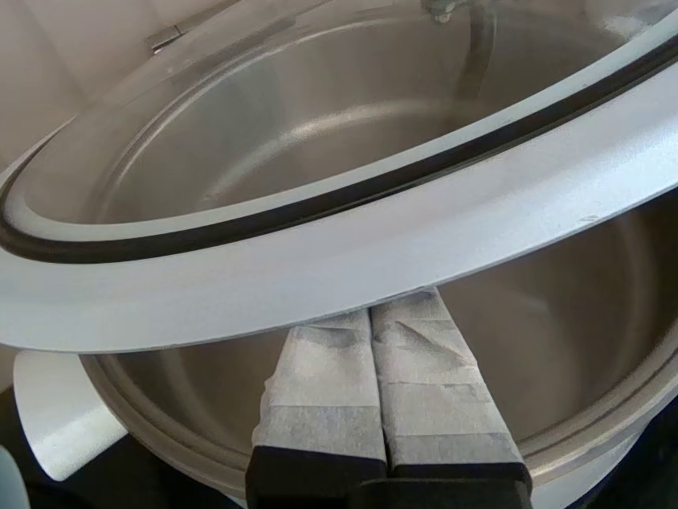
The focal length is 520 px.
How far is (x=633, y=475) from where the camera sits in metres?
0.273

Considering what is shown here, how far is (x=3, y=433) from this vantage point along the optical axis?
319mm

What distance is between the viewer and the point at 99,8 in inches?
14.48

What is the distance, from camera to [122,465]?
0.981 ft

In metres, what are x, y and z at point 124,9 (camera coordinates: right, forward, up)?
(-0.159, 0.378, 0.182)

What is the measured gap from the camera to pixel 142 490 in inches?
11.38

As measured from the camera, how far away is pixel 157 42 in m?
0.386

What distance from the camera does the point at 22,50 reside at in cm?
34.7

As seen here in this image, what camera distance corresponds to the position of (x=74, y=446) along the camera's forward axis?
22.6 cm

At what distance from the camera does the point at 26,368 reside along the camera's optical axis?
0.788 feet
